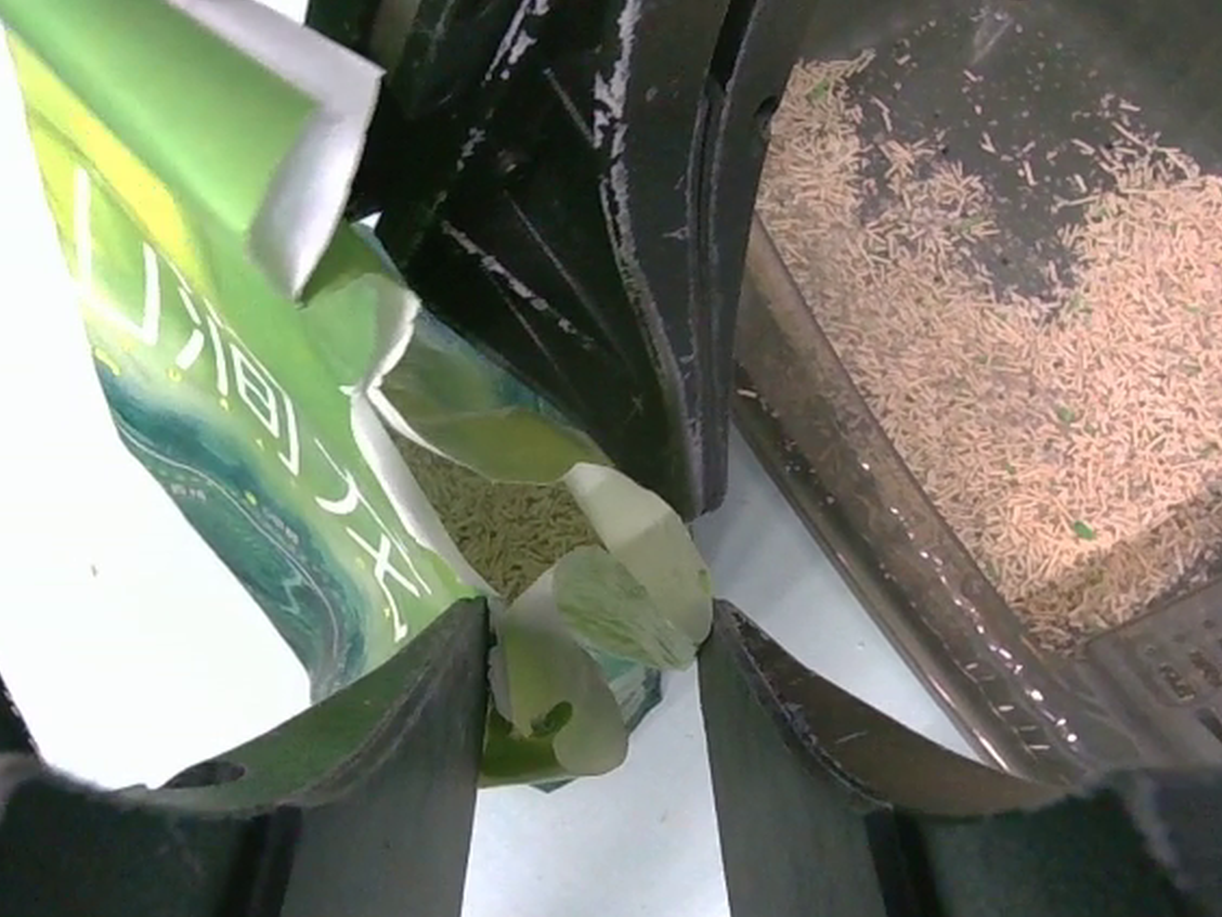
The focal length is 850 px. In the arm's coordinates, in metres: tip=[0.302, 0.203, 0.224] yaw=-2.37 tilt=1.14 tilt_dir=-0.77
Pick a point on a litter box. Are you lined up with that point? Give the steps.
Litter box: at (1025, 94)
Where the gripper would land if lowered straight down: (592, 617)
Gap right in the image ≈ 0.180 m
Gap up in the image ≈ 0.256 m
Image right, in the arm's axes = (cos(yaw), sin(yaw)) = (cos(-2.37), sin(-2.37)) = (-0.717, -0.697)
Image up, in the arm's axes = (-sin(yaw), cos(yaw)) = (0.697, -0.717)
Move = gap right * image right + gap up * image up = 0.180 * (-0.717, -0.697) + 0.256 * (0.697, -0.717) = (0.049, -0.309) m
Target = tip + move = (0.302, 0.203) + (0.049, -0.309) = (0.351, -0.106) m
Length of the move = sqrt(0.049^2 + (-0.309)^2) = 0.313 m
Lined up (within 0.02 m)? 0.313 >= 0.02, so no
